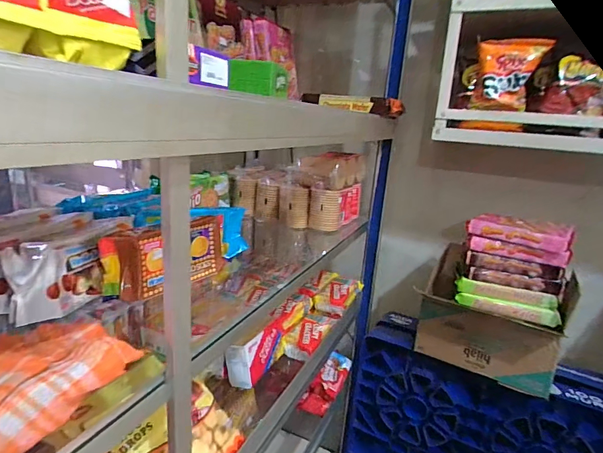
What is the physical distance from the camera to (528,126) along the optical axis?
2.845 ft

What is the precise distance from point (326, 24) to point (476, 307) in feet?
3.40

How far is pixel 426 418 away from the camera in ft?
3.39

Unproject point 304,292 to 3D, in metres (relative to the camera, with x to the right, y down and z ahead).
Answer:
(0.008, 0.178, 1.013)

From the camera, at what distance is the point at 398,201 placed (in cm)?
149.8

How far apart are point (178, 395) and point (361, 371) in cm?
85.4

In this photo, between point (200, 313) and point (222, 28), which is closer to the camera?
point (222, 28)

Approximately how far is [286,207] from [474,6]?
24.09 inches

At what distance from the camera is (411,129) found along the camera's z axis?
1.31 m

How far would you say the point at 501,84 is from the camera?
846 millimetres

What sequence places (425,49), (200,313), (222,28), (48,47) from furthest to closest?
(425,49), (200,313), (222,28), (48,47)

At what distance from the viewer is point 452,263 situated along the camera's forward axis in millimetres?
1051

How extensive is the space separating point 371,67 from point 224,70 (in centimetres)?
102.7

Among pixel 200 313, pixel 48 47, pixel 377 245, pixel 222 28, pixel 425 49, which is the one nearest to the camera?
pixel 48 47

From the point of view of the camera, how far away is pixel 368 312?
1115 mm

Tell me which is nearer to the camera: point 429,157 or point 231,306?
point 231,306

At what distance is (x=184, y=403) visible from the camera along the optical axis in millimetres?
372

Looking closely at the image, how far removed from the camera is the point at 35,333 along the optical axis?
0.37 m

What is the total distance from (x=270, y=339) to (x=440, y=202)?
87.3 centimetres

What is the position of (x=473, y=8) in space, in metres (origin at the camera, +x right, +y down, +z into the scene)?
(0.383, -0.486, 0.840)

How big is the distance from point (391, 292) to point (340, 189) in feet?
2.43

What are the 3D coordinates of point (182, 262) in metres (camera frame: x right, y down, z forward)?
(-0.106, 0.032, 0.336)

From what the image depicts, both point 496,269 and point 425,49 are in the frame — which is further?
point 425,49
